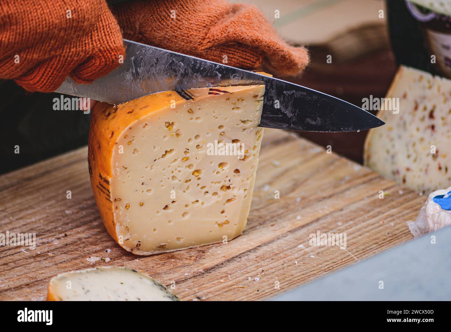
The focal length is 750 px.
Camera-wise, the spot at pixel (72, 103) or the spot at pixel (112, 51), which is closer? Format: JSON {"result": "spot at pixel (112, 51)"}
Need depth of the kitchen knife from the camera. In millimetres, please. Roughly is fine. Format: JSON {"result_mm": 525}
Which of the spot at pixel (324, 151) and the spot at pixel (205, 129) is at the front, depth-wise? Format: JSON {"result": "spot at pixel (205, 129)"}
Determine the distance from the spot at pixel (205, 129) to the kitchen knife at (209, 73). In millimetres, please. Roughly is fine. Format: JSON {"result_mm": 43}
